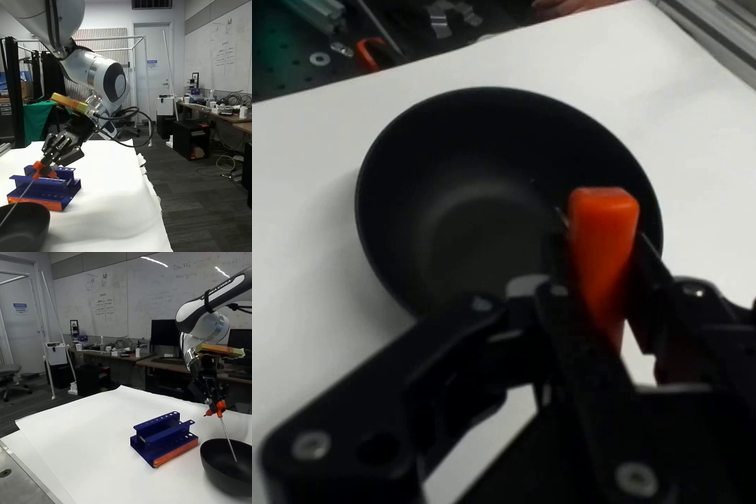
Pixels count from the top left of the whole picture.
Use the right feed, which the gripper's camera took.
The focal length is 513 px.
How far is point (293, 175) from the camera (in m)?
0.368
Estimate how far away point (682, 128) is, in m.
0.481
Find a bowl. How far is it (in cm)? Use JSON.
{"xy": [478, 245], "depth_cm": 34.7}
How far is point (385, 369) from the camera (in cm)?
9.7
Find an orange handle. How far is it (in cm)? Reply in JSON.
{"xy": [603, 231], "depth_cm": 14.4}
